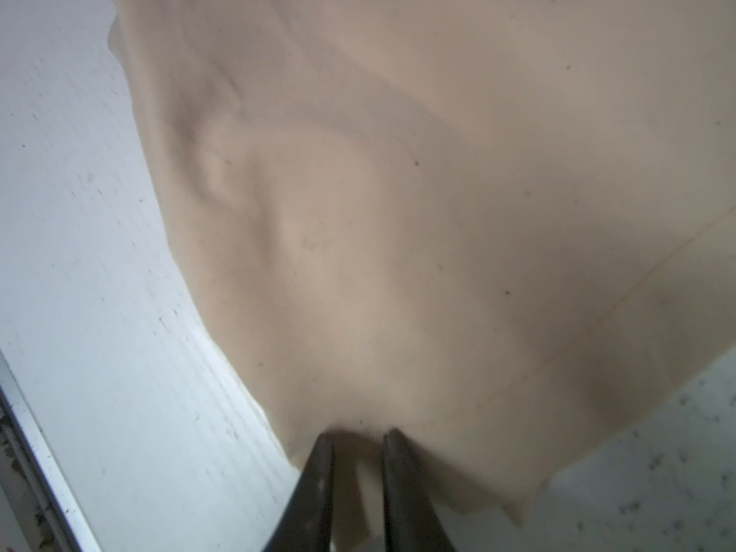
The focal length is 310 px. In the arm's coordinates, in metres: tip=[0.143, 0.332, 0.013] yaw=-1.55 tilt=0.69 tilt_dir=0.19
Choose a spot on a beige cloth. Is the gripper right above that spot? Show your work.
Beige cloth: pixel (480, 200)
Going straight down, the gripper lands at: (355, 446)
Error right in the picture ≈ 0.043 m
Error up in the picture ≈ 0.072 m
Picture right, in the arm's axes = (cos(yaw), sin(yaw)) = (cos(-1.55), sin(-1.55)) = (0.021, -1.000)
Picture up, in the arm's axes = (-sin(yaw), cos(yaw)) = (1.000, 0.021)
Move = error right * picture right + error up * picture up = 0.043 * (0.021, -1.000) + 0.072 * (1.000, 0.021) = (0.073, -0.041) m
Goal = tip + move = (0.143, 0.332) + (0.073, -0.041) = (0.216, 0.291) m
Distance to move = sqrt(0.073^2 + (-0.041)^2) = 0.084 m
Lined up (within 0.02 m)? 0.084 >= 0.02, so no
